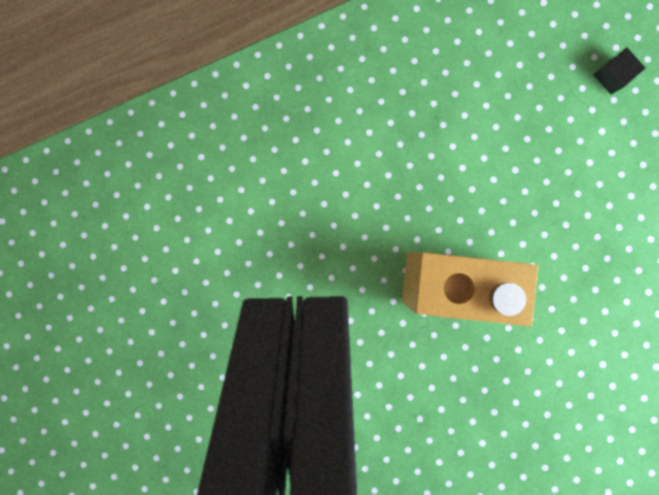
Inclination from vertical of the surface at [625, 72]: 90°
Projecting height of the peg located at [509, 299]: 1.0cm
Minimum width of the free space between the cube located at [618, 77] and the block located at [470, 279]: 15.1cm
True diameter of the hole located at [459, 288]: 1.9cm
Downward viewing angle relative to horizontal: 89°
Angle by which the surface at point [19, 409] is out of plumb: 90°
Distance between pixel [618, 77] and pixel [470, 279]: 19.1cm
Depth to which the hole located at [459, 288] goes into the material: 1.1cm
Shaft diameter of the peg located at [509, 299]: 1.9cm
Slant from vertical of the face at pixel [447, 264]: 90°
